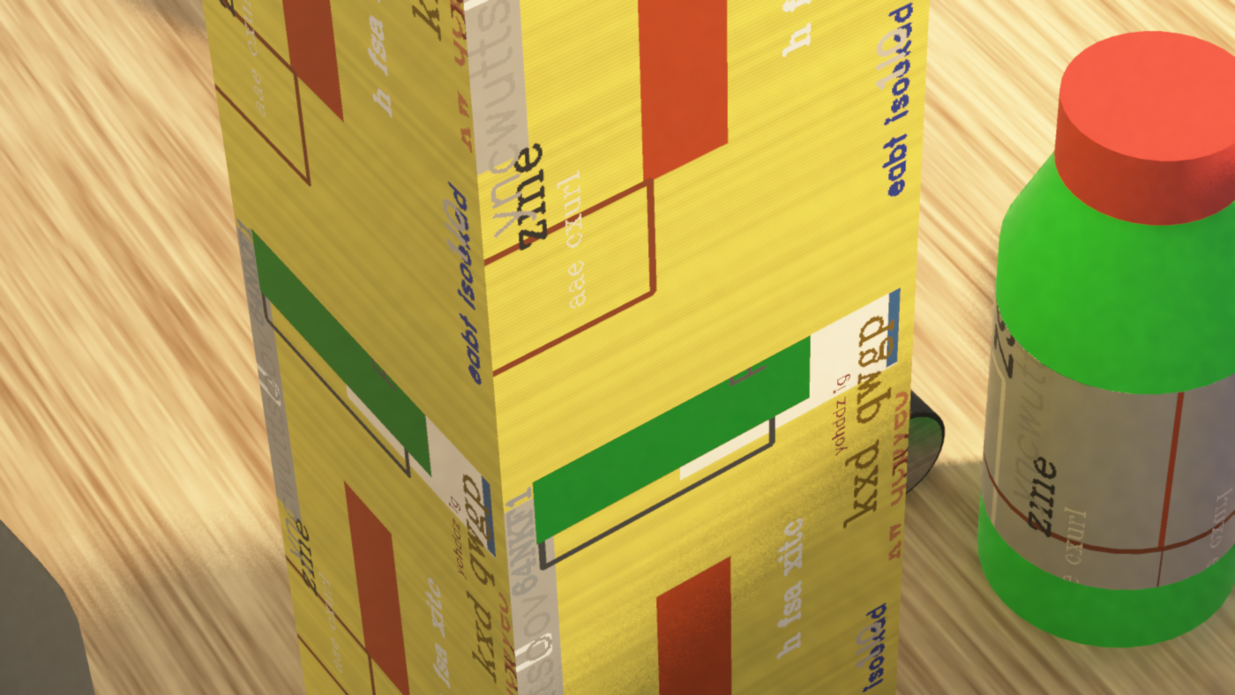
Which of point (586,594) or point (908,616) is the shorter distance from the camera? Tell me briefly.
In the depth comparison of point (586,594) and point (908,616), the closer one is point (586,594).

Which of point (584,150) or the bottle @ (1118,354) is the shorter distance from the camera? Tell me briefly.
In the depth comparison of point (584,150) and the bottle @ (1118,354), the closer one is point (584,150).

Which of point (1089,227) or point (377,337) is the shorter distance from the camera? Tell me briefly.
In the depth comparison of point (1089,227) and point (377,337), the closer one is point (377,337).

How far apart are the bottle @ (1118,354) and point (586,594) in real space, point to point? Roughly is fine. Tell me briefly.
Between the bottle @ (1118,354) and point (586,594), the distance is 11 cm.

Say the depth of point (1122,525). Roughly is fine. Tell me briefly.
Point (1122,525) appears at a camera distance of 54 cm.

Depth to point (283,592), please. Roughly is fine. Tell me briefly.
Seen from the camera, point (283,592) lies at a depth of 57 cm.

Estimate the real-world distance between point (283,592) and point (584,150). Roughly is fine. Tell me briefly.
The direct distance between point (283,592) and point (584,150) works out to 20 cm.

